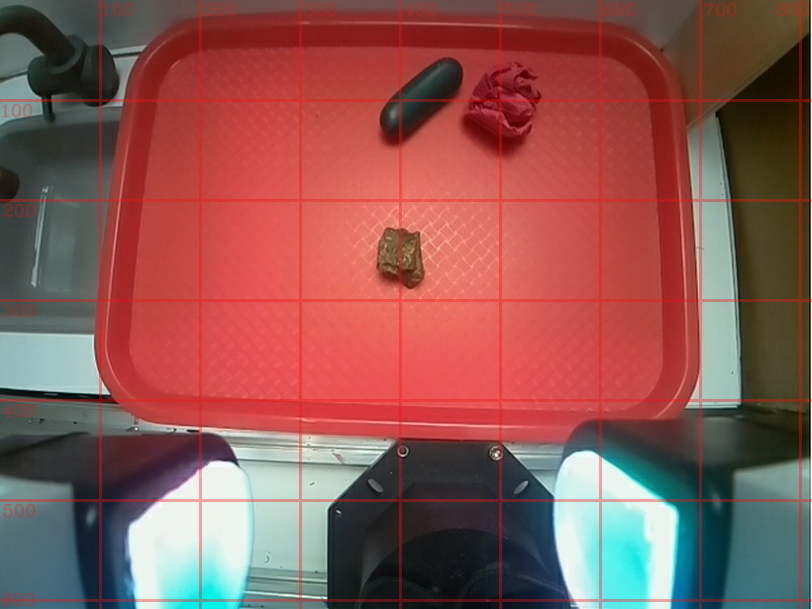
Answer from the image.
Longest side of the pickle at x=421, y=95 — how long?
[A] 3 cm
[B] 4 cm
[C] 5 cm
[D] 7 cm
[D] 7 cm
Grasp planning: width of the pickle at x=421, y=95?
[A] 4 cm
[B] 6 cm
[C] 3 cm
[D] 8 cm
[C] 3 cm
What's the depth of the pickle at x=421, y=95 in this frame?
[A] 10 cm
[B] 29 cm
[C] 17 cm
[B] 29 cm
